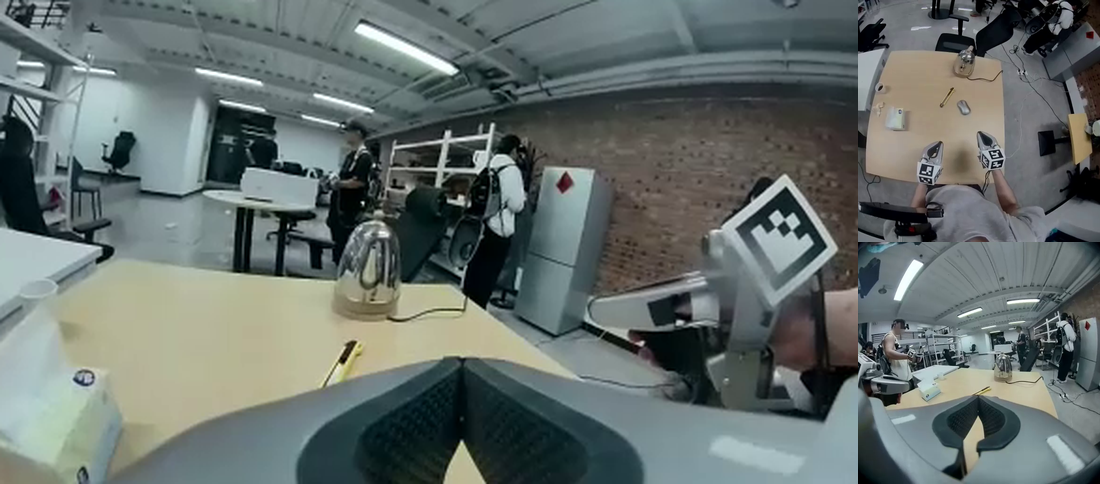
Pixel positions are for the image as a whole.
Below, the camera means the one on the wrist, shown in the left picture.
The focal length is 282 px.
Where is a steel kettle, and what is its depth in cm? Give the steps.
Location: (371, 272)
Edges: (338, 264), (399, 264)
Span in the image = 399 - 338 = 61 px
Real span ≈ 13.5 cm
Distance from the camera = focal length * real span / span in the image = 282 * 13.5 / 61 = 62.4 cm
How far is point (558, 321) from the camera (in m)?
2.375
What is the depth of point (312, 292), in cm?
66.6
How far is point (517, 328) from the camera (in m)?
2.512
